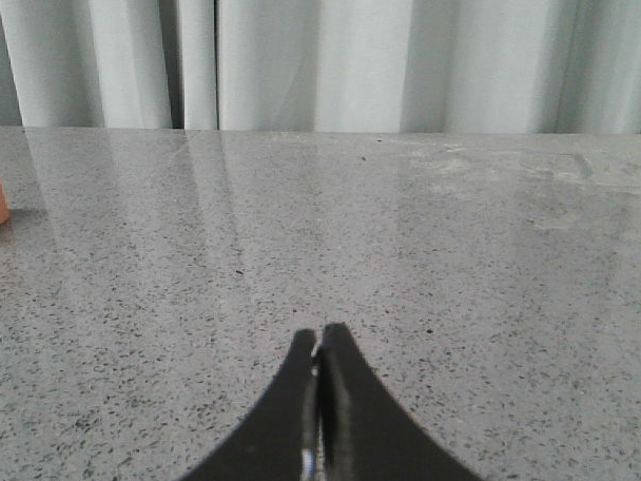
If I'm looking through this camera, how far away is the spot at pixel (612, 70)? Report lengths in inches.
24.5
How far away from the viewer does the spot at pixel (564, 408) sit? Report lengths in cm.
22.6
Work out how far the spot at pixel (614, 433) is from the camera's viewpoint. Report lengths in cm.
21.4
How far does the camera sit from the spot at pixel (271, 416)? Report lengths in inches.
3.1
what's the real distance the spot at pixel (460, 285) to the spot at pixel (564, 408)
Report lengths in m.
0.103
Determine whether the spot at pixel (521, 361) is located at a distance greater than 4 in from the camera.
Yep
